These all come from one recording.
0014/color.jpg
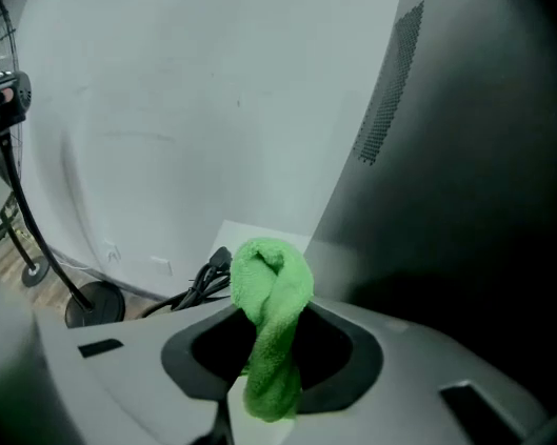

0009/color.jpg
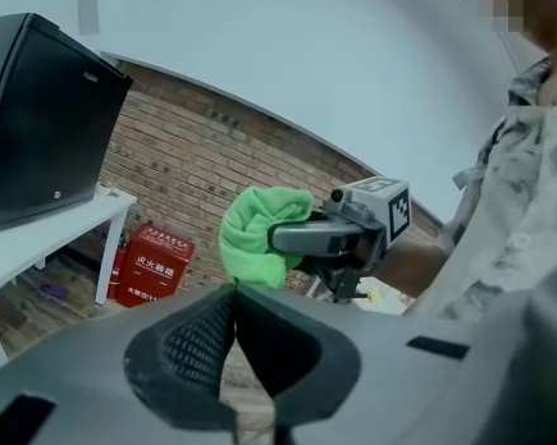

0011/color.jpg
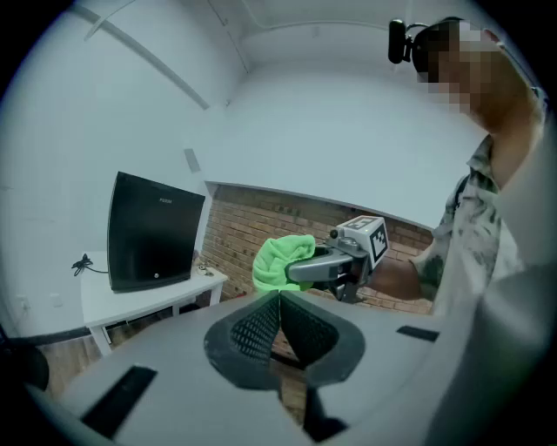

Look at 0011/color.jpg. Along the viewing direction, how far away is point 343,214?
Roughly 0.844 m from the viewpoint.
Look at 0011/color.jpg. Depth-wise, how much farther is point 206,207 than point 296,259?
My estimate is 0.957 m.
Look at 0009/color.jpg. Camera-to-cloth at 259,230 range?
Maybe 0.180 m.
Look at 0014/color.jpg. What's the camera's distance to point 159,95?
0.283 m, roughly.
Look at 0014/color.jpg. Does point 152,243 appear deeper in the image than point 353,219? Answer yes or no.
Yes.
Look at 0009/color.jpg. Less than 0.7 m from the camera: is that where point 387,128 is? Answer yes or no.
No.
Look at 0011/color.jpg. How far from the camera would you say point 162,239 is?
About 0.462 m.
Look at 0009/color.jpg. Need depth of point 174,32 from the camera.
Approximately 0.591 m.
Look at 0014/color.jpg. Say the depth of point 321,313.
Maybe 0.080 m.
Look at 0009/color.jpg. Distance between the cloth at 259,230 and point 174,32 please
Best guess: 1.150 m.
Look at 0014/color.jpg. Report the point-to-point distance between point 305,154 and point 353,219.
Just about 0.293 m.
